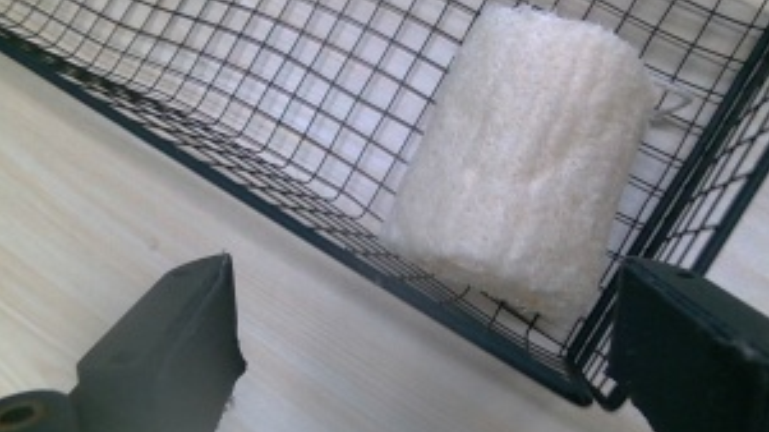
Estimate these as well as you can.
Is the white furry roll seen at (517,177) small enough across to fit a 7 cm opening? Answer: yep
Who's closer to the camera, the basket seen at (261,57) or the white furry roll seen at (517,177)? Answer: the white furry roll
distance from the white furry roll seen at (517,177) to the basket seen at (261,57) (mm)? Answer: They're about 146 mm apart.
